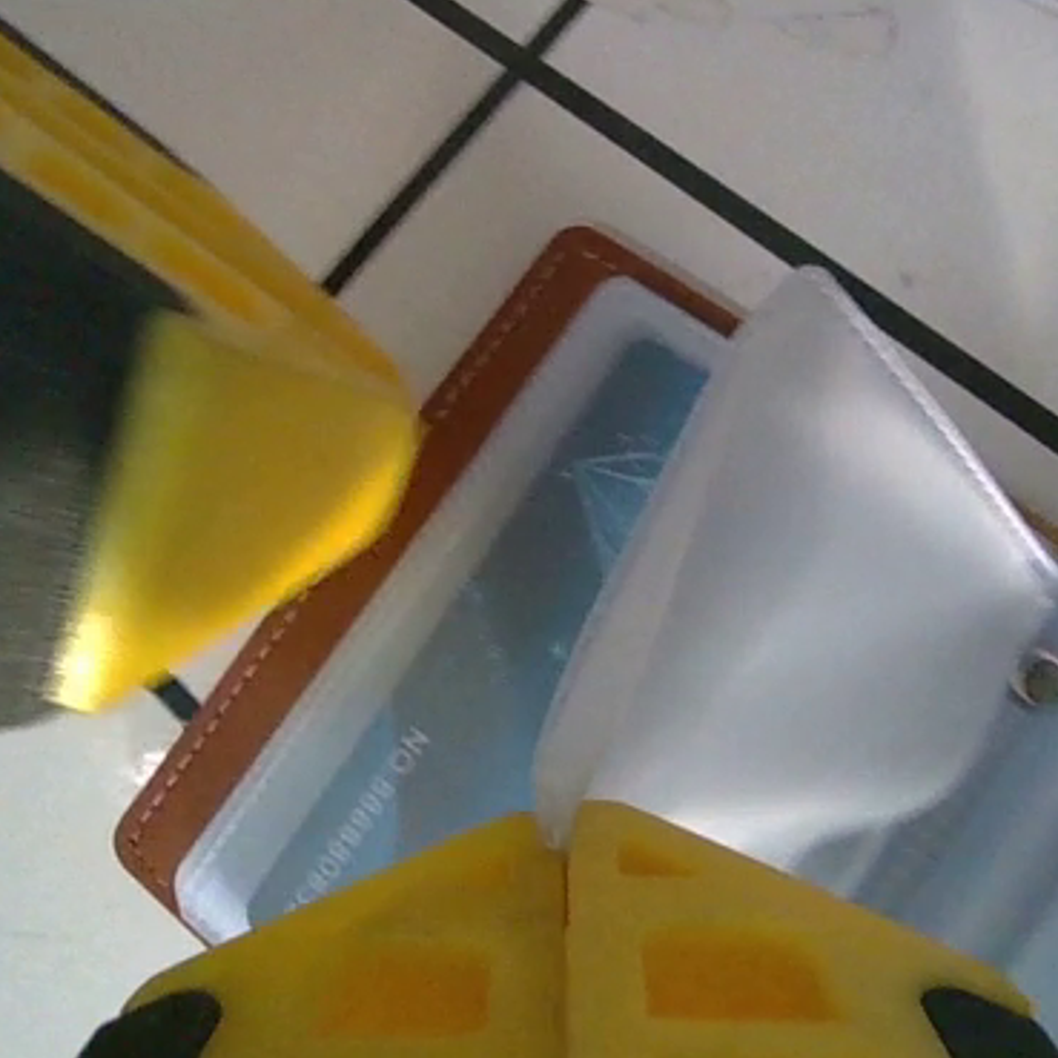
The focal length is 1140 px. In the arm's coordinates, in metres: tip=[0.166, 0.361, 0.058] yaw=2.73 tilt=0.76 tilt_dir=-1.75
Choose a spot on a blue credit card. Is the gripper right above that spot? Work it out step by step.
Blue credit card: at (442, 758)
Spot straight below the gripper: (641, 839)
Gap right in the picture: about -0.025 m
Gap up in the picture: about 0.010 m
Picture right, in the arm's axes = (cos(yaw), sin(yaw)) = (cos(2.73), sin(2.73)) = (-0.916, 0.400)
Picture up, in the arm's axes = (-sin(yaw), cos(yaw)) = (-0.400, -0.916)
Move = gap right * picture right + gap up * picture up = -0.025 * (-0.916, 0.400) + 0.010 * (-0.400, -0.916) = (0.019, -0.019) m
Target = tip + move = (0.166, 0.361) + (0.019, -0.019) = (0.185, 0.342) m
Length of the move = sqrt(0.019^2 + (-0.019)^2) = 0.027 m
Lined up (within 0.02 m)? 0.027 >= 0.02, so no
